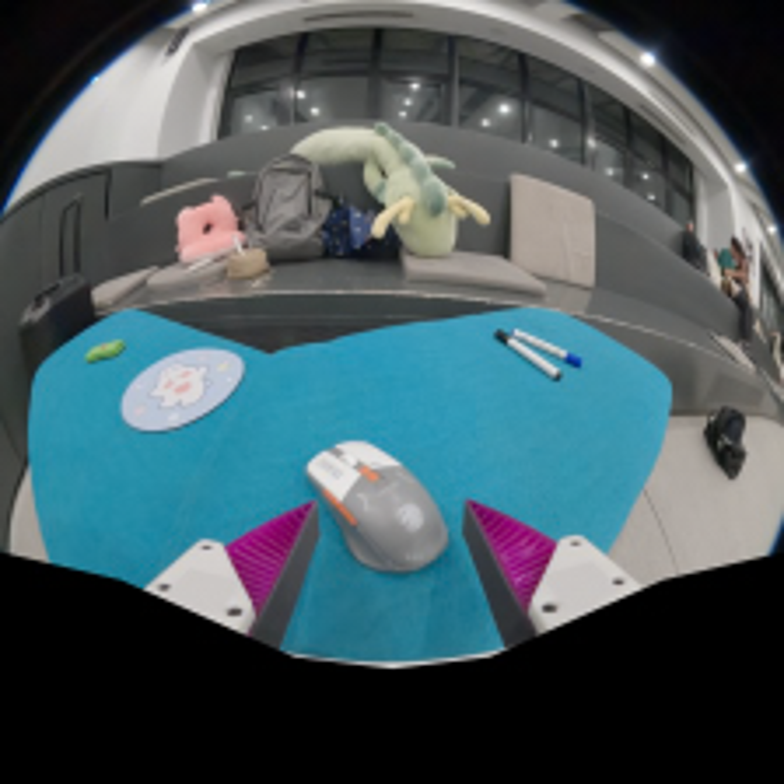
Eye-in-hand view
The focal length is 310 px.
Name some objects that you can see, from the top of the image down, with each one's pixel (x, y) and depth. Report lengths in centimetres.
1. gray backpack: [288, 208], 93.9 cm
2. green dragon plush toy: [425, 211], 84.2 cm
3. beige cushion: [551, 225], 107.4 cm
4. pink plush pillow: [211, 229], 100.1 cm
5. dark blue bag: [344, 232], 102.0 cm
6. beige cushion: [460, 267], 89.7 cm
7. beige cushion: [180, 274], 80.8 cm
8. round blue mouse pad: [183, 386], 34.4 cm
9. gray computer mouse: [386, 516], 18.8 cm

